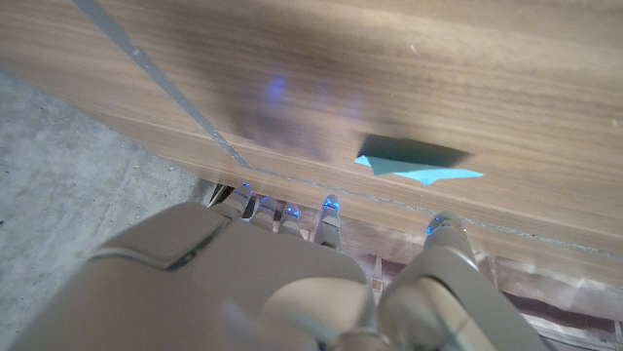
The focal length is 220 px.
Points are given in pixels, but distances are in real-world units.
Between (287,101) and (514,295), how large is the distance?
2.207 ft

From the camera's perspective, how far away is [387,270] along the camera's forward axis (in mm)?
512

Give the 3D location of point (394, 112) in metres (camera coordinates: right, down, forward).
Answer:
(0.048, -0.039, 0.130)

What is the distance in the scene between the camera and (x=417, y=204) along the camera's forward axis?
30.0 cm

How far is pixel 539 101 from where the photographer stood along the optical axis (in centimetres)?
9.7

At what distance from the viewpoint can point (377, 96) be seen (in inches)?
4.72

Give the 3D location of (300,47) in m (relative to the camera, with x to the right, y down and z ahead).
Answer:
(-0.007, -0.060, 0.103)

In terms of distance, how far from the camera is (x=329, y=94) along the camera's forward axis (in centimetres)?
12.9

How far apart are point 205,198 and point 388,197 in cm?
56.4

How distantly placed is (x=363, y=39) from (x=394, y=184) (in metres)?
0.181

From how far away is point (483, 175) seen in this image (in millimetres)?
174

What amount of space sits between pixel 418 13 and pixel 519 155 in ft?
0.390

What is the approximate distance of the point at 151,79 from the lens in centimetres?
16.6

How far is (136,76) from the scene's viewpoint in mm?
167

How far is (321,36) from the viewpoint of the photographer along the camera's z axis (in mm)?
94

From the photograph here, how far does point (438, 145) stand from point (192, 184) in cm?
62.6

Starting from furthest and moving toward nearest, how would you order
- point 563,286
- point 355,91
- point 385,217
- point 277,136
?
point 563,286 → point 385,217 → point 277,136 → point 355,91

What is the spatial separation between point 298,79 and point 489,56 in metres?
0.087

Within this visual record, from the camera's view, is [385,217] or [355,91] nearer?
[355,91]

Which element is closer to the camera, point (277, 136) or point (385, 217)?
point (277, 136)

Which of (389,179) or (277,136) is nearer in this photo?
(277,136)

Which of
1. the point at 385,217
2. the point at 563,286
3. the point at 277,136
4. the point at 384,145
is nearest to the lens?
the point at 384,145

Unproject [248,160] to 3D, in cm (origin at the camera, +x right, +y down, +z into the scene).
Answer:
(-9.6, -3.0, 31.0)
